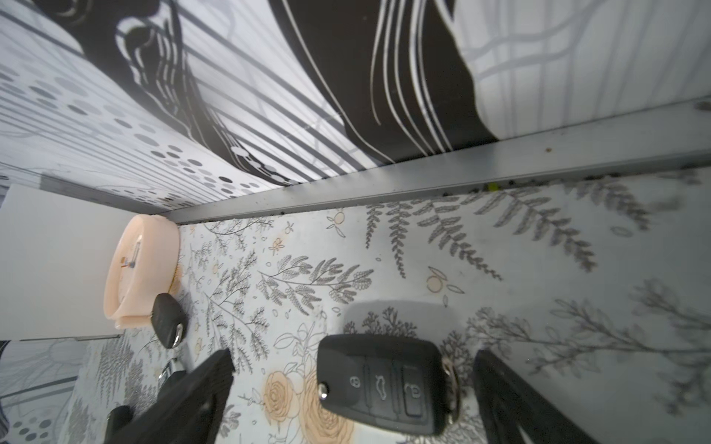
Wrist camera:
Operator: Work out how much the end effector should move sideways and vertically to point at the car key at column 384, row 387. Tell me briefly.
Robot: Roughly 0.014 m right and 0.021 m down.
